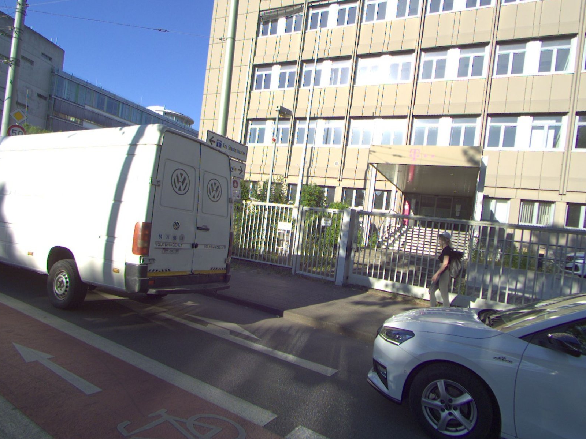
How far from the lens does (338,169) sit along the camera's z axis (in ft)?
92.1

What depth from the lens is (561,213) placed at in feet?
71.8

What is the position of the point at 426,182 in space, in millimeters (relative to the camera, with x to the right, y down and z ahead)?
(7506, -2009, 20543)

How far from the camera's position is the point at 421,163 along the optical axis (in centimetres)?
1602

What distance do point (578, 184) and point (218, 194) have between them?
79.3 ft

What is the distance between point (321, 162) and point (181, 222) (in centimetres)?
2469

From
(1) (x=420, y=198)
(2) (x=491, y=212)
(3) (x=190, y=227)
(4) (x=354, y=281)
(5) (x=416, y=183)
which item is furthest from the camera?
(1) (x=420, y=198)

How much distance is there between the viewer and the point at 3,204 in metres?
5.93

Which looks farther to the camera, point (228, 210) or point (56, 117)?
point (56, 117)

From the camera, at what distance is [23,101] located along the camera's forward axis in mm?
55285

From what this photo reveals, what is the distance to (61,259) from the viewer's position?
216 inches

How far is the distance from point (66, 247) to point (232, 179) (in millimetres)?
2585

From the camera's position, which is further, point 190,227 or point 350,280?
point 350,280

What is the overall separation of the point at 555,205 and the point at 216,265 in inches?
945

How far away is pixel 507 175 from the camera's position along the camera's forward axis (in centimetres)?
2330

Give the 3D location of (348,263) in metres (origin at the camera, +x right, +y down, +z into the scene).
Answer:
(1.47, 1.13, 9.64)

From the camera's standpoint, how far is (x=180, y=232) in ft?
16.2

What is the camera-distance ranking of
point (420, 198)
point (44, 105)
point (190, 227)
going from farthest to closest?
point (44, 105)
point (420, 198)
point (190, 227)

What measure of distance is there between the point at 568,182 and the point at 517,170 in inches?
107

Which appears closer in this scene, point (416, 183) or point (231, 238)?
point (231, 238)

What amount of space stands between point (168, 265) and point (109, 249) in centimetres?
74

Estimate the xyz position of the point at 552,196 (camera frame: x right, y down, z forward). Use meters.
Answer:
(15.78, -1.34, 22.13)

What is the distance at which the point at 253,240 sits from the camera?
1185 cm
